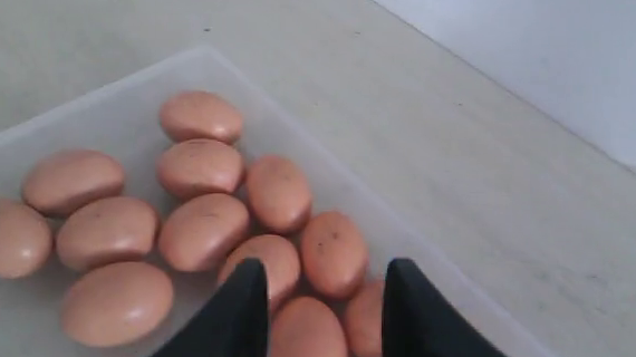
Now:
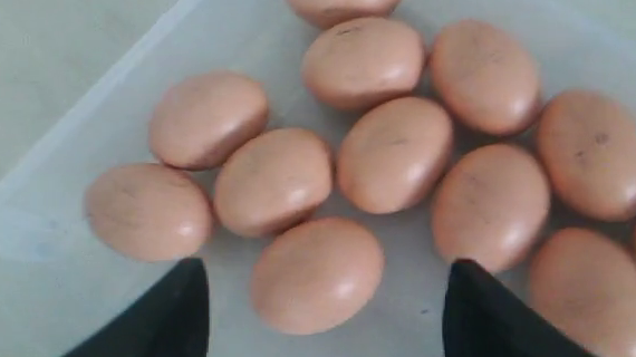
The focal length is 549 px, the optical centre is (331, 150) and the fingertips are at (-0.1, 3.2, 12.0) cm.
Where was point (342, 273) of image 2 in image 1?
[137, 301]
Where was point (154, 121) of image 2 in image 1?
[30, 171]
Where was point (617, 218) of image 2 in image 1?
[335, 293]
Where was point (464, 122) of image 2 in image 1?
[257, 218]
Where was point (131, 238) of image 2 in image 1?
out of view
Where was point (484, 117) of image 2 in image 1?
[270, 215]
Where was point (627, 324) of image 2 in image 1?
out of view
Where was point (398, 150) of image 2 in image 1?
[207, 221]
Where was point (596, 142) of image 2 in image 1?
[332, 237]
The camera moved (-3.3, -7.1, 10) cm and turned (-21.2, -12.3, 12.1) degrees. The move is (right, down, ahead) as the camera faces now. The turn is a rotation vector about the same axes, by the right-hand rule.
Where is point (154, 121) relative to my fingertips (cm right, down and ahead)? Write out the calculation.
Match in image 1: (30, 171)
Lens distortion: small
With the camera's turn undone = (30, 171) rotated by (21.2, 12.3, -12.1) degrees = (151, 18)
Shift in y = 18 - 121 = -103 px
Pixels from centre = 18 - 150 = -132 px
Depth = (focal length * move down - pixels from centre * move ahead) / shift = (549 * (-7.1) - (-132) * 10) / (-103) = (-3897.9 - (-1320)) / (-103) = -2577.9 / (-103) = 25.0 cm
Right of the camera = (x - centre x) * depth / focal length = (154 - 331) * 25.0 / 549 = -8.1 cm
Down from the camera = (y - centre y) * depth / focal length = (121 - 150) * 25.0 / 549 = -1.3 cm
From the fingertips = (right, down, depth) - fingertips = (-8.1, -1.3, 25.0) - (-0.1, 3.2, 12.0) = (-8.0, -4.5, 13.0) cm
Between the fingers? no
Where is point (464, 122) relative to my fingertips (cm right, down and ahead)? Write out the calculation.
Match in image 1: (257, 218)
Lens distortion: small
With the camera's turn undone = (257, 218) rotated by (21.2, 12.3, -12.1) degrees = (370, 14)
Shift in y = 14 - 122 = -108 px
Pixels from centre = 14 - 150 = -136 px
Depth = (focal length * move down - pixels from centre * move ahead) / shift = (549 * (-7.1) - (-136) * 10) / (-108) = (-3897.9 - (-1360)) / (-108) = -2537.9 / (-108) = 23.5 cm
Right of the camera = (x - centre x) * depth / focal length = (464 - 331) * 23.5 / 549 = 5.7 cm
Down from the camera = (y - centre y) * depth / focal length = (122 - 150) * 23.5 / 549 = -1.2 cm
From the fingertips = (right, down, depth) - fingertips = (5.7, -1.2, 23.5) - (-0.1, 3.2, 12.0) = (5.8, -4.4, 11.5) cm
Between the fingers? no
